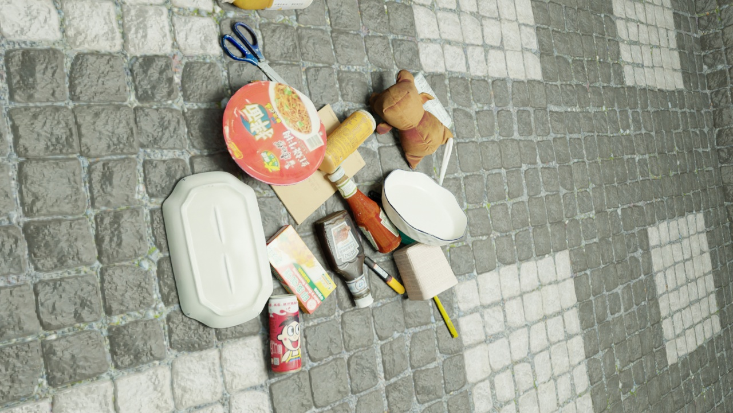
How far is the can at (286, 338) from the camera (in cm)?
93.8
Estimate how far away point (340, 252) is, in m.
1.021
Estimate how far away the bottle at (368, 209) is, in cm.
106.8
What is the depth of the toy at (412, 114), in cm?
114.6
